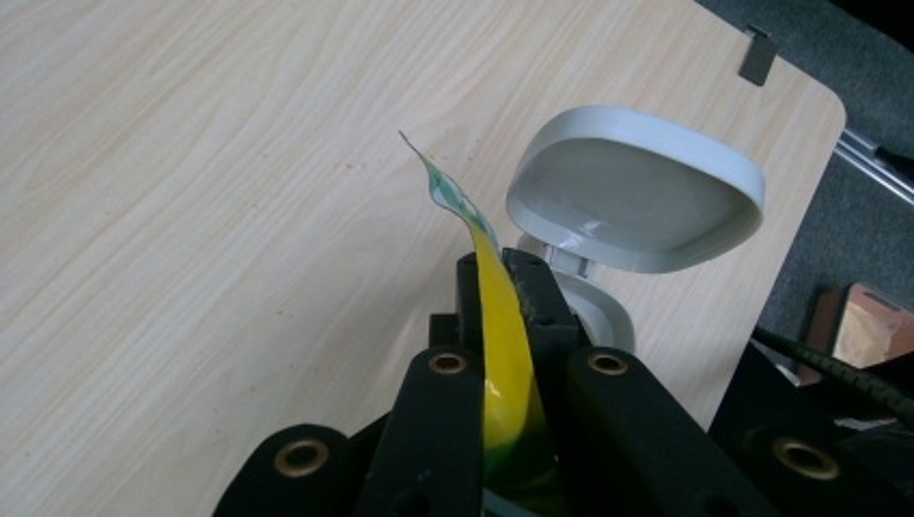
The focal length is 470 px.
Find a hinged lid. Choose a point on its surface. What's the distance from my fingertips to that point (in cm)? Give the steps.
Where the fingertips would meet: at (499, 285), depth ≈ 11.2 cm
Hinged lid: at (632, 190), depth ≈ 15.2 cm
Ahead = object depth − fingertip depth = 15.2 − 11.2 = 4.0 cm
Right of the fingertips ≈ 4.7 cm
Down from the fingertips ≈ -2.8 cm
Straight-line distance = √(ahead² + right² + down²) = √(4.0² + 4.7² + (-2.8)²) = 6.8 cm
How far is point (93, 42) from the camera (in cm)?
30.2
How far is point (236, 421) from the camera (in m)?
0.25
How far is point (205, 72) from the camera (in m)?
0.31
